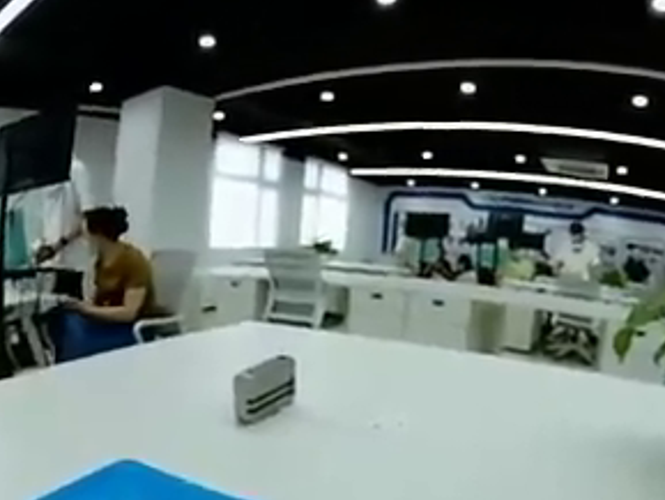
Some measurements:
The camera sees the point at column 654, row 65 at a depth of 276.9 centimeters.
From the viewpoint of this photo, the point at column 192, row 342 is 110.6 centimeters away.
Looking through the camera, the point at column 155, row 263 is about 228.8 centimeters away.
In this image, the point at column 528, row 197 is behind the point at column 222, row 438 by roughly 446.2 centimeters.
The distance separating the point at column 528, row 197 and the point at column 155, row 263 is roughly 406.5 centimeters.
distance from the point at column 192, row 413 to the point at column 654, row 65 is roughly 361.9 centimeters
